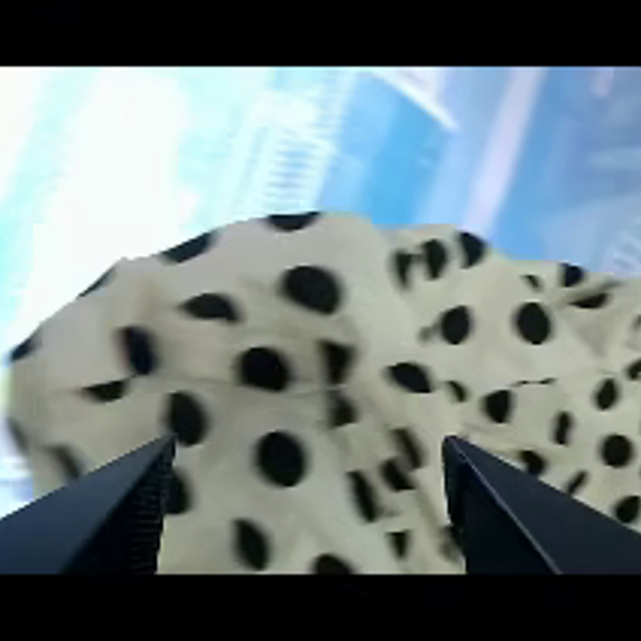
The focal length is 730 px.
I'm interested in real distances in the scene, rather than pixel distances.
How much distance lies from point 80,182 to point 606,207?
38.3 cm

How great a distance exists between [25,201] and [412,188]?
0.222m

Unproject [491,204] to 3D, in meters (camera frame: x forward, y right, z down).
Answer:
(0.476, 0.111, -0.076)

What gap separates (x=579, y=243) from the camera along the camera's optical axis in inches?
20.80

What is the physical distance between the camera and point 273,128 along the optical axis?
14.99 inches

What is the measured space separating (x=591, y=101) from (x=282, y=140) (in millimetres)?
257

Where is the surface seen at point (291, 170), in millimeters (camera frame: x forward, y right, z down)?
(390, -15, -80)

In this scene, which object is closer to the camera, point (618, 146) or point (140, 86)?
point (140, 86)

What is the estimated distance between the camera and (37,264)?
0.323m

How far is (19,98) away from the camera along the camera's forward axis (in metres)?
0.311

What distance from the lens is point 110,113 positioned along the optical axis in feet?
1.094

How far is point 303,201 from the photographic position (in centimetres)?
39.7

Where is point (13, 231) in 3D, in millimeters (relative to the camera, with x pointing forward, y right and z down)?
(316, -135, -39)

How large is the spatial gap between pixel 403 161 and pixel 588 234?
7.07 inches

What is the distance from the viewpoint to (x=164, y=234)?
0.355 meters

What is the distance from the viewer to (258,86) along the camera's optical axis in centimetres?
37.3

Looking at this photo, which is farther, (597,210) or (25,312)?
(597,210)

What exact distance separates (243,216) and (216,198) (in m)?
0.018

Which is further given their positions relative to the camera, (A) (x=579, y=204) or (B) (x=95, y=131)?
(A) (x=579, y=204)

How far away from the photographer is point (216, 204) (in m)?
0.368

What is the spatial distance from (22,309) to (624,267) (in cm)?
43.8
